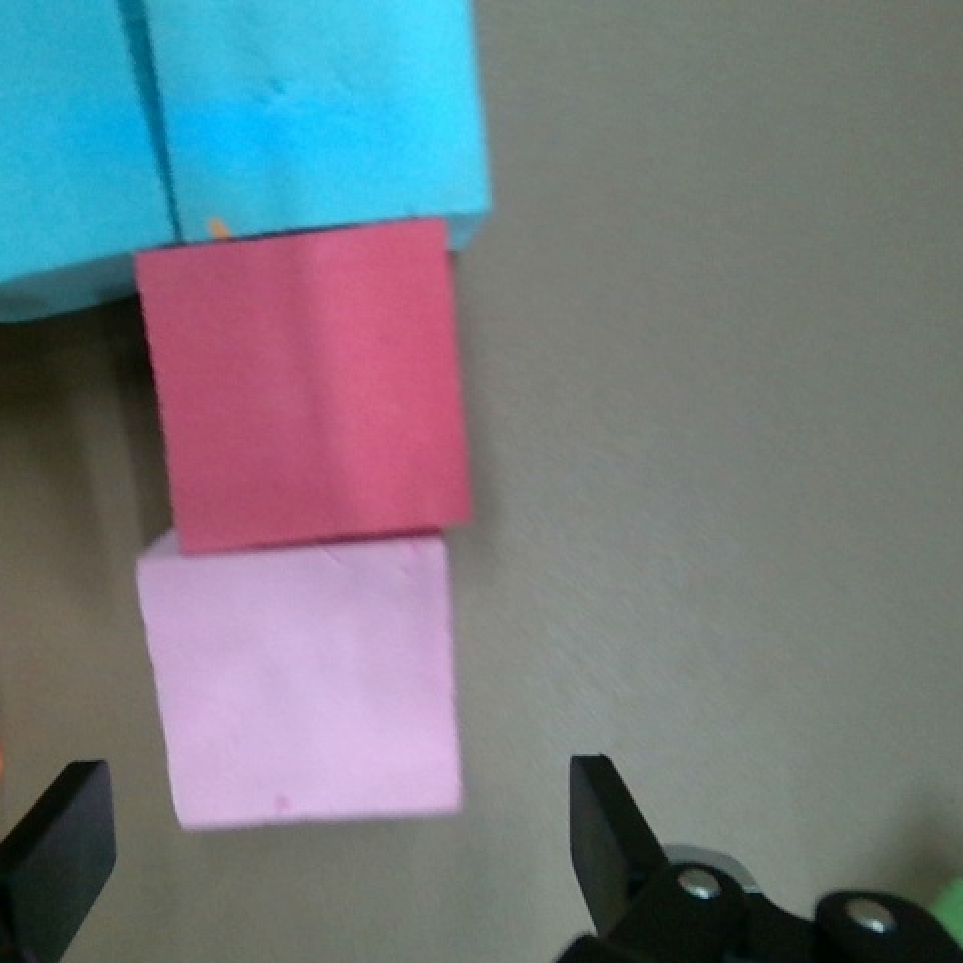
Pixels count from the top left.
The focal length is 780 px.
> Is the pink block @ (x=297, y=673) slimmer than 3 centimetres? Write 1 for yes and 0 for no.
0
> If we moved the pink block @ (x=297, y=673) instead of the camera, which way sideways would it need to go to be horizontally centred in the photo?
right
